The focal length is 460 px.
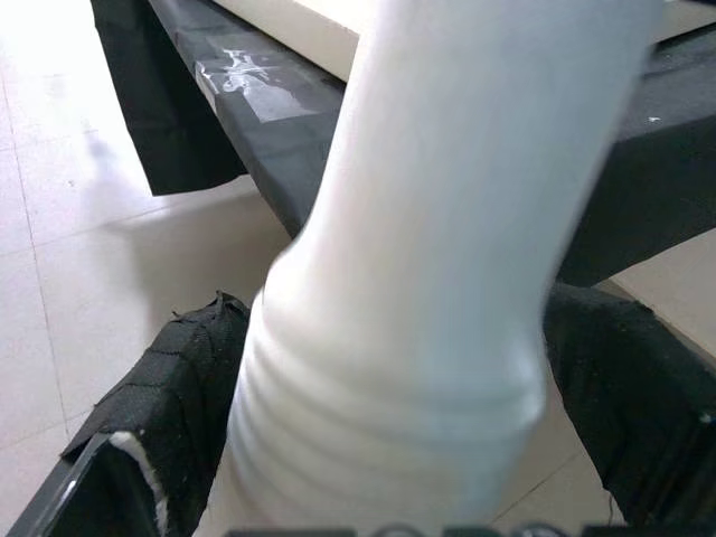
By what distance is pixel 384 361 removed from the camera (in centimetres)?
6.1

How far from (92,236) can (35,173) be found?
1.079 feet

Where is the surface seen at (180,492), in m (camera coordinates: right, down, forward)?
(-0.028, 0.034, 0.069)

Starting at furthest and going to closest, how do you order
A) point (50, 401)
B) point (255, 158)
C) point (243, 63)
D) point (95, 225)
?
point (95, 225) → point (50, 401) → point (243, 63) → point (255, 158)

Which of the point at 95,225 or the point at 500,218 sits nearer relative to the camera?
the point at 500,218

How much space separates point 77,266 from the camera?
40.37 inches

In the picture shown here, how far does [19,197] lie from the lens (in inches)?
45.64

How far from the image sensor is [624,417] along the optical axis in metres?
0.070

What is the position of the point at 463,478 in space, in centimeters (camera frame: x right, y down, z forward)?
(1.5, 3.0, 6.5)

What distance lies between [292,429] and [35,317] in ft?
3.615

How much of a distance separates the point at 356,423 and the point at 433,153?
0.123 ft

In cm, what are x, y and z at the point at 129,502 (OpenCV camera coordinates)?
(-3.1, 3.1, 6.1)

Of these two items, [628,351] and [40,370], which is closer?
[628,351]

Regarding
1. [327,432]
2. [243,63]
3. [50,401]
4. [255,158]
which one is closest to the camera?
[327,432]

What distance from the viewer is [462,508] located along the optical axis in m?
0.065

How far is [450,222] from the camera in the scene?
2.39 inches

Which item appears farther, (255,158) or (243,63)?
(243,63)

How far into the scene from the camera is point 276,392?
6.5cm

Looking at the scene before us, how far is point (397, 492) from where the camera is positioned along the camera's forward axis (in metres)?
0.062

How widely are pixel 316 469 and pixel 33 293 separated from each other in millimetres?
1148

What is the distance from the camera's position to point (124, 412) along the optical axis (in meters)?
0.062

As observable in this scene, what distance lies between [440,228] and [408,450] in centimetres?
3.0

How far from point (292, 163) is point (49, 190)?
1.252 m
